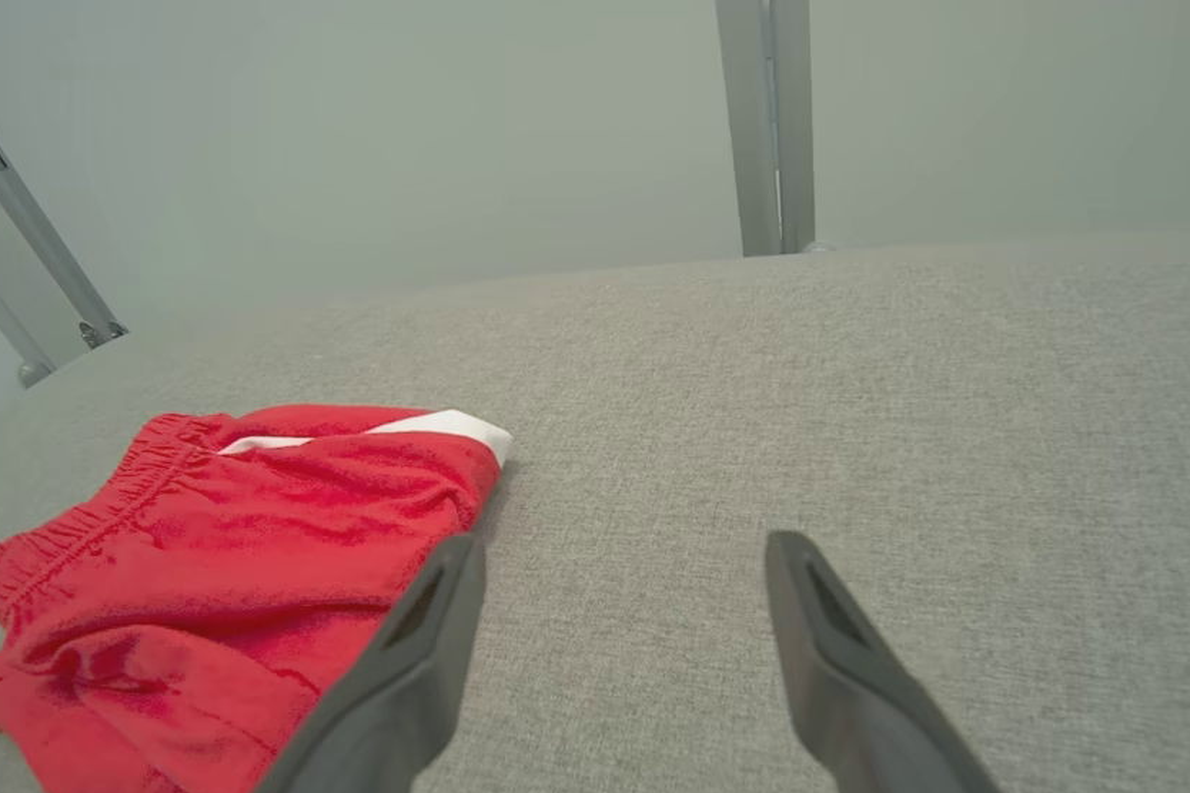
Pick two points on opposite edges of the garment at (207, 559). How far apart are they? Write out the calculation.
Physical span ≈ 15.0 cm
Opposite edges: (35, 772), (332, 407)
Span in pixels = sqrt((332 - 35)^2 + (772 - 407)^2) = 471 px
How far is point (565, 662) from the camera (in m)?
0.20
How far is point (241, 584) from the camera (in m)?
0.21
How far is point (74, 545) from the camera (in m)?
0.23
